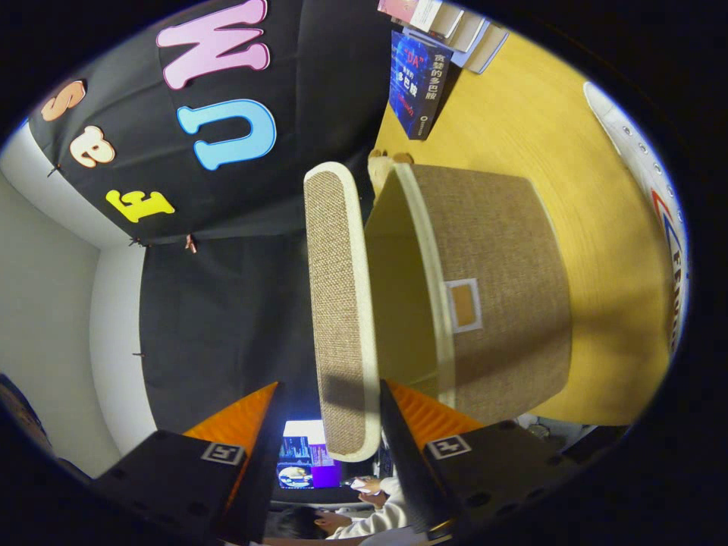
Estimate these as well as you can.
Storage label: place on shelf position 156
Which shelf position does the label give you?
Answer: Shelf position 156
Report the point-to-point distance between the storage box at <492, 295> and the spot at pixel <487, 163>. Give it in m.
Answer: Close to 0.245 meters.
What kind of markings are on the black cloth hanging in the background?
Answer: Colourful letters
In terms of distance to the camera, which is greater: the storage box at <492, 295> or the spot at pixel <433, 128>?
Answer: I think the spot at pixel <433, 128>.
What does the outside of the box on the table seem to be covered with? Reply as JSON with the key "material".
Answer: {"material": "woven fabric"}
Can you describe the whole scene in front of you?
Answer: Your two gripper fingers are at a lid held upright beside an open box on a yellowish wooden table. Some books are stacked at the table's far end, and a black cloth decorated with letters hangs in the background. A lit screen and a person's hands can be seen near the bottom of the view.
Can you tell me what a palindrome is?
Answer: A palindrome is a word or phrase that reads the same forwards and backwards, such as "level".
